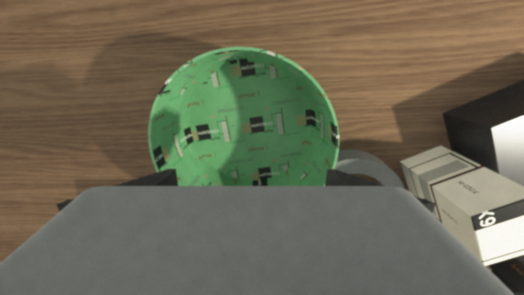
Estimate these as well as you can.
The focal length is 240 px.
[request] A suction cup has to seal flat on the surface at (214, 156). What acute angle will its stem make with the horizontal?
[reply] ~90 degrees.
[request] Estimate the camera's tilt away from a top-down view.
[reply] ~20 degrees.
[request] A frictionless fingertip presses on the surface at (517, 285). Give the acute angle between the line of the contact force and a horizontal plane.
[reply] ~0 degrees.
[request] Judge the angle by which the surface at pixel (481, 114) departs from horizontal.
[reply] ~90 degrees.
